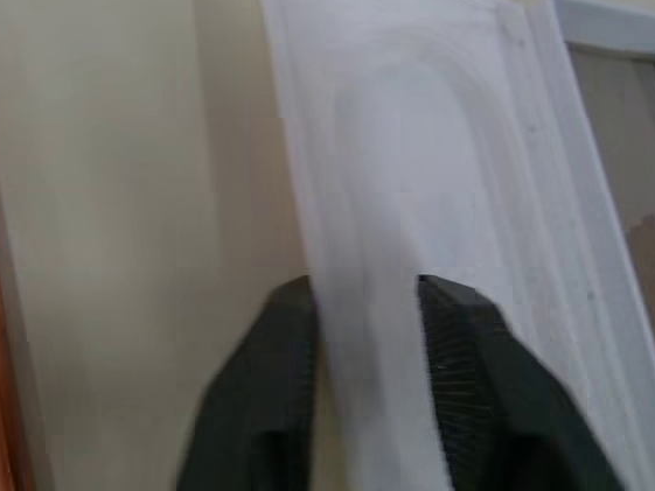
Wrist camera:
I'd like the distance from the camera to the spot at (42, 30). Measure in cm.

10.2 cm.

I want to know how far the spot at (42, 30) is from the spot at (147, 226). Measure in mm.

51 mm.

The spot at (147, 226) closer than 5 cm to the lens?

No.

